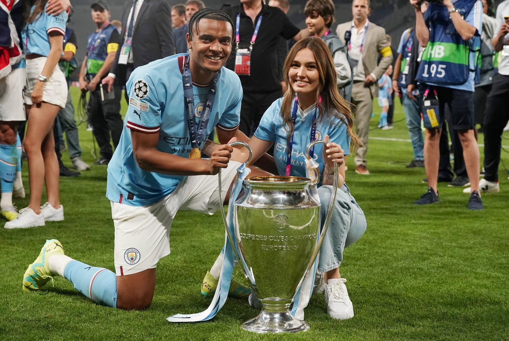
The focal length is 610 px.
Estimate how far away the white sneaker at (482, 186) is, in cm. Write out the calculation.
Opposite edges: (463, 189), (499, 188)
Actual size across the line of sight ≈ 33.1 cm
Apparent size = √((499 - 463)² + (189 - 188)²) = 36 px
Depth = focal length × actual size / apparent size = 610 × 33.1 / 36 = 560.9 cm
